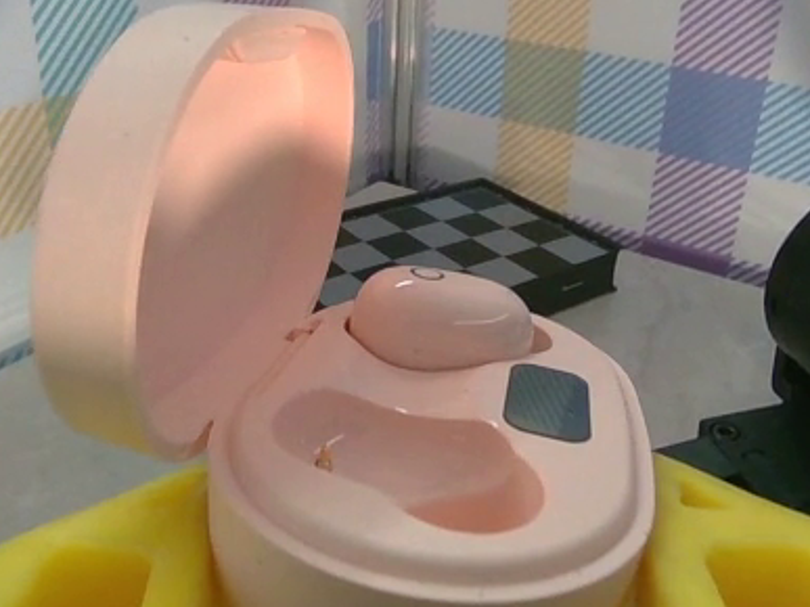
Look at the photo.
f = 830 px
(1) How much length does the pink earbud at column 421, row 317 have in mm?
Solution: 20 millimeters
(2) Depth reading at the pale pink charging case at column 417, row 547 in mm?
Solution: 57 millimeters
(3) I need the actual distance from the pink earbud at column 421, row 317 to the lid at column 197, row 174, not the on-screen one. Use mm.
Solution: 27 millimeters
